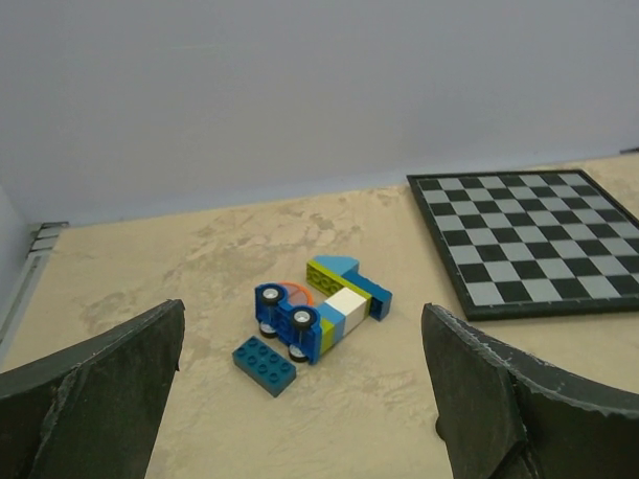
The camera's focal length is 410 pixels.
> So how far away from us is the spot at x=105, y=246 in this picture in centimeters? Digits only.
59.7
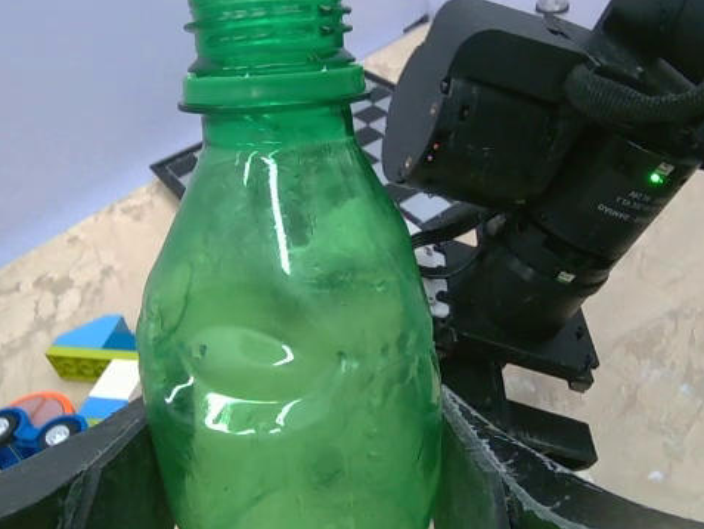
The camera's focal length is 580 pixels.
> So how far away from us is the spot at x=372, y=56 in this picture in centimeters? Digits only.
86.7
